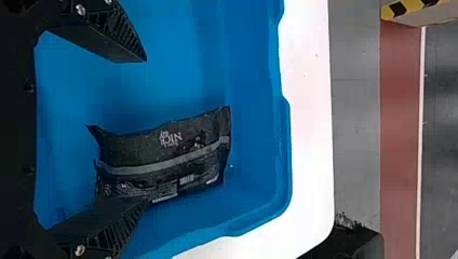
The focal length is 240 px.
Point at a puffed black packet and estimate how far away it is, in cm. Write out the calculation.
Position in the image: (159, 163)
Endpoints: (95, 168), (229, 149)
Span in pixels = √((229 - 95)² + (168 - 149)²) = 135 px
Real span ≈ 13.7 cm
Distance = focal length · real span / span in pixels = 240 · 13.7 / 135 = 24.4 cm
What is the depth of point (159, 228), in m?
0.210
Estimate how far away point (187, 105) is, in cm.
27.1
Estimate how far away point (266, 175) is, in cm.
26.2
